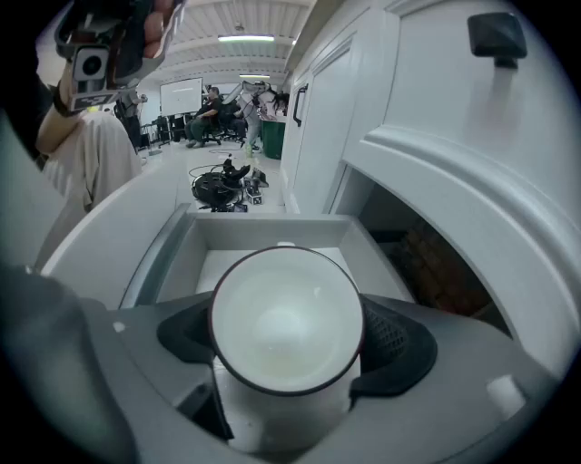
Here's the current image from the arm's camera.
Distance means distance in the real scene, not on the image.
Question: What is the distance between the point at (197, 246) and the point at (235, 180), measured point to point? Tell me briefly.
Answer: My estimate is 86.5 centimetres.

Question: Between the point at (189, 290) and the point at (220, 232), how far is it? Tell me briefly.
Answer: Close to 8.6 centimetres.

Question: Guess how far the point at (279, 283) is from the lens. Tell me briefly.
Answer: The camera is 7.6 centimetres from the point at (279, 283).

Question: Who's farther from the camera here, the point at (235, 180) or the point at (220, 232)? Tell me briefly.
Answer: The point at (235, 180) sits farther back.

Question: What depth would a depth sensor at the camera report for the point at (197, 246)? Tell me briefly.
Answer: Estimated at 16.4 centimetres.

